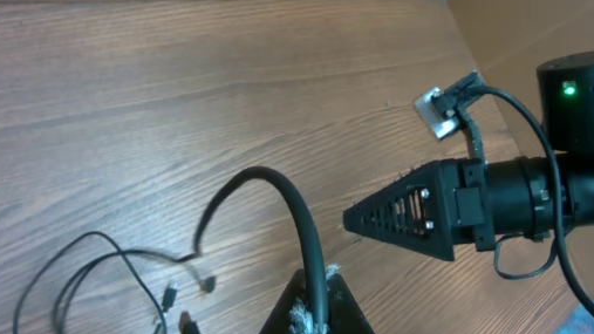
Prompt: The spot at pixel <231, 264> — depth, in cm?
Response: 52.2 centimeters, roughly.

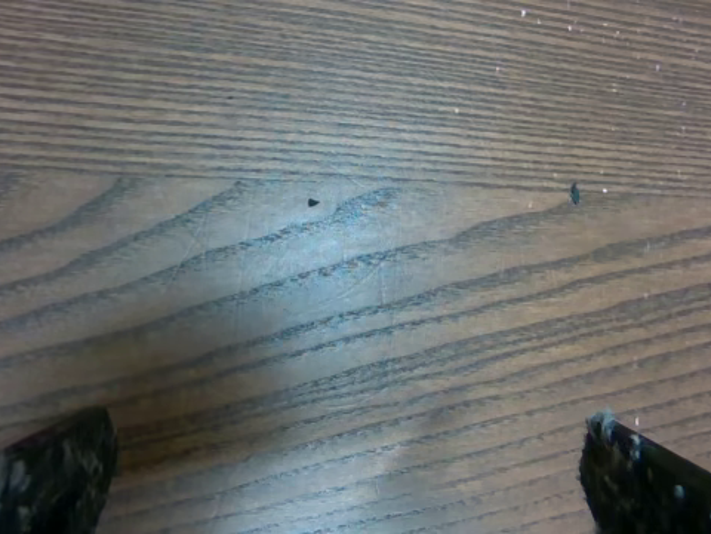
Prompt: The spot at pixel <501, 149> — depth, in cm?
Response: 16.9 centimeters, roughly.

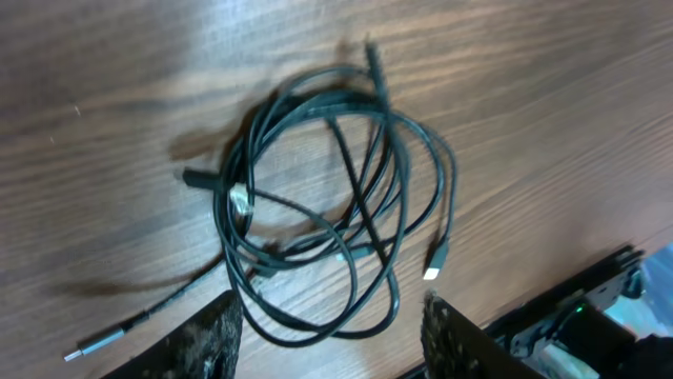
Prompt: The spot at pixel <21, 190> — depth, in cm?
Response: 17.1 centimeters, roughly.

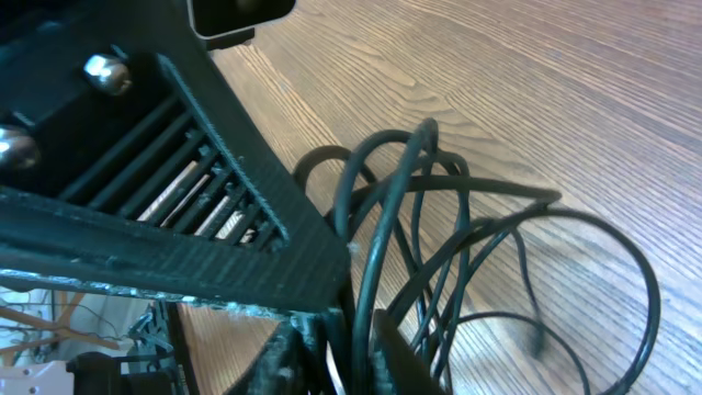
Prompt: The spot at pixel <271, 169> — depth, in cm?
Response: 8.0 centimeters, roughly.

